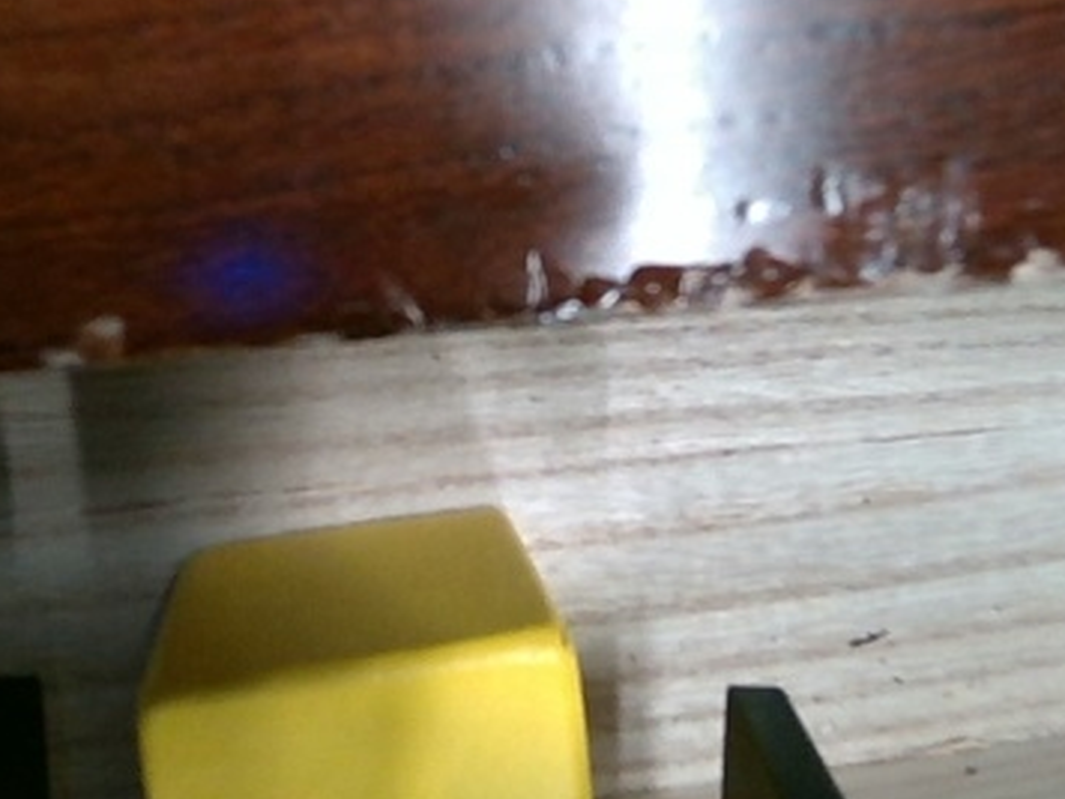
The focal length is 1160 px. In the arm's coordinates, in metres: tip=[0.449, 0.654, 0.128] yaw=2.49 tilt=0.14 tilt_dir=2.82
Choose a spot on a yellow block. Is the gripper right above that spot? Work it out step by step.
Yellow block: pixel (360, 713)
Going straight down, the gripper lands at: (395, 713)
Offset right in the image ≈ -0.006 m
Offset up in the image ≈ 0.017 m
Image right, in the arm's axes = (cos(yaw), sin(yaw)) = (cos(2.49), sin(2.49)) = (-0.795, 0.606)
Image up, in the arm's axes = (-sin(yaw), cos(yaw)) = (-0.606, -0.795)
Move = offset right × image right + offset up × image up = -0.006 × (-0.795, 0.606) + 0.017 × (-0.606, -0.795) = (-0.006, -0.017) m
Target = tip + move = (0.449, 0.654) + (-0.006, -0.017) = (0.443, 0.637) m
Distance to move = √((-0.006)² + (-0.017)²) = 0.018 m
Lined up (within 0.02 m)? 0.018 < 0.02, so yes
